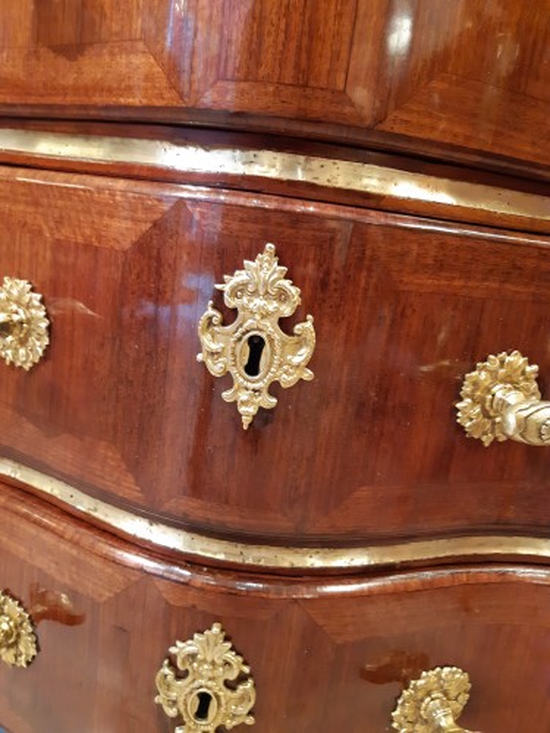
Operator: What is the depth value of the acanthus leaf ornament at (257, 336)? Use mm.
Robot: The acanthus leaf ornament at (257, 336) sits about 512 millimetres away.
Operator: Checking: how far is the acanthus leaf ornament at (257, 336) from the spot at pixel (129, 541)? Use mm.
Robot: Around 165 millimetres, point to point.
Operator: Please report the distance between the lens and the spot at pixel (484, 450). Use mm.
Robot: I'd say 574 millimetres.
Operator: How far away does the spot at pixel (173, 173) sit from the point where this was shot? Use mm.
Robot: That's 518 millimetres.
